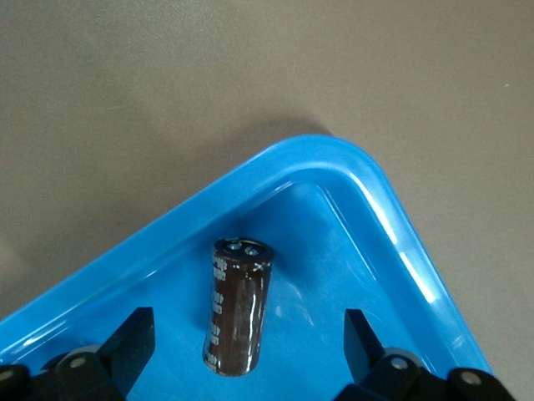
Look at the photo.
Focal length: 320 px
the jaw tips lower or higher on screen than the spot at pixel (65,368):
higher
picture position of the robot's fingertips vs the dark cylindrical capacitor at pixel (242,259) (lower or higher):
lower
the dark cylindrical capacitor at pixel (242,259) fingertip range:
4.4 cm
